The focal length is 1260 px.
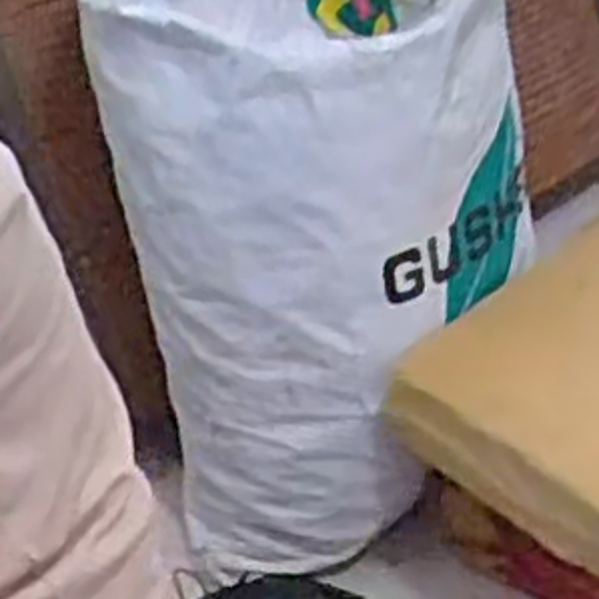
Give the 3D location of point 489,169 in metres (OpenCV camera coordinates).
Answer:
(0.165, -0.113, 1.099)

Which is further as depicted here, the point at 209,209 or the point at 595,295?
the point at 595,295

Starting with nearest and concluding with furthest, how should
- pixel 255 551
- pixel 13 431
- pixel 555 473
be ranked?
pixel 13 431 < pixel 555 473 < pixel 255 551

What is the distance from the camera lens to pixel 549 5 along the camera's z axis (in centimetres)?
190.6

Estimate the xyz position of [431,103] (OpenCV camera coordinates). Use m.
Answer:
(0.107, -0.159, 1.028)

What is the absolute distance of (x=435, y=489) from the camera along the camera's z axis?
115.5 centimetres

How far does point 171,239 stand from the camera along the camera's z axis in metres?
1.034

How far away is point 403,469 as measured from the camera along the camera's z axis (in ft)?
3.727

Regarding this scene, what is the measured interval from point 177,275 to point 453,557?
0.359 metres

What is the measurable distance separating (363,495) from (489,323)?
19.5 cm

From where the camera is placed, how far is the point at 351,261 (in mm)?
1028

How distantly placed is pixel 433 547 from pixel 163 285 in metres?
0.343

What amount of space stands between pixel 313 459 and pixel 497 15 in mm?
415

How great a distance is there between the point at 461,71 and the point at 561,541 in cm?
38.7

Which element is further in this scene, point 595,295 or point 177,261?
point 595,295

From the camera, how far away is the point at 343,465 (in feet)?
3.704

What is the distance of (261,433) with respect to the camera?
1115mm

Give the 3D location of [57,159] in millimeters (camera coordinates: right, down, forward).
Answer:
(-202, -117, 1040)

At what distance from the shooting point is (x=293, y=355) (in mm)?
1057

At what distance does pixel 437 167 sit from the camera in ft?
3.447

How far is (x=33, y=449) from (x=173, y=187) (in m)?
0.448

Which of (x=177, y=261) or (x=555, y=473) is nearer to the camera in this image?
(x=555, y=473)

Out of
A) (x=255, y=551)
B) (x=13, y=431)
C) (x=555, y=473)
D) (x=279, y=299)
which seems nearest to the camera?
(x=13, y=431)
